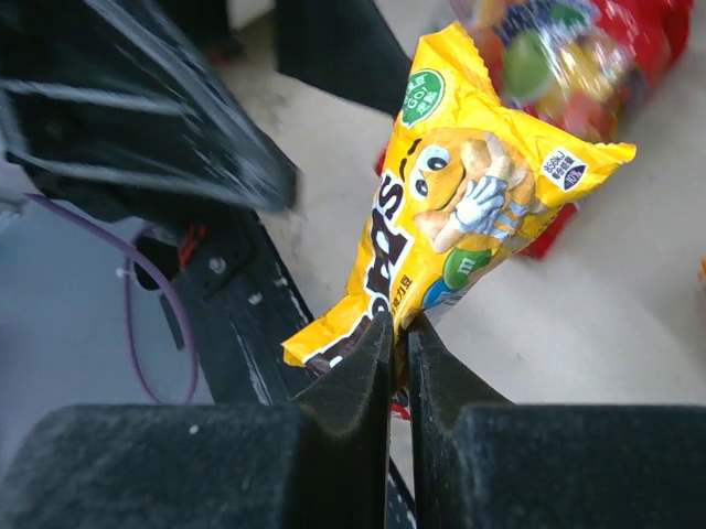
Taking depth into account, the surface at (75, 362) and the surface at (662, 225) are 22 inches apart.
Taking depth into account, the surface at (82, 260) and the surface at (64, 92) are 20 inches apart.
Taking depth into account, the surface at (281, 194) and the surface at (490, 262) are 2 inches apart.
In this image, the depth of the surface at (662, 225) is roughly 10 inches.
